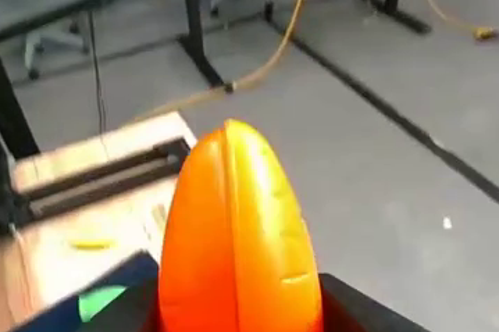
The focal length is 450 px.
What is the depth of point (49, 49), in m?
3.174
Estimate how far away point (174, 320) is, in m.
0.088
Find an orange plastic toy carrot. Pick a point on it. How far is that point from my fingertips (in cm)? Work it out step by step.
Where the fingertips would meet: pixel (242, 294), depth ≈ 10.9 cm
Orange plastic toy carrot: pixel (241, 289), depth ≈ 8.1 cm
Forward = object depth - fingertip depth = 8.1 - 10.9 = -2.8 cm
Right of the fingertips ≈ -0.3 cm
Down from the fingertips ≈ -0.6 cm
Straight-line distance = √(forward² + right² + down²) = √((-2.8)² + (-0.3)² + (-0.6)²) = 2.9 cm
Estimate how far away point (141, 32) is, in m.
3.232
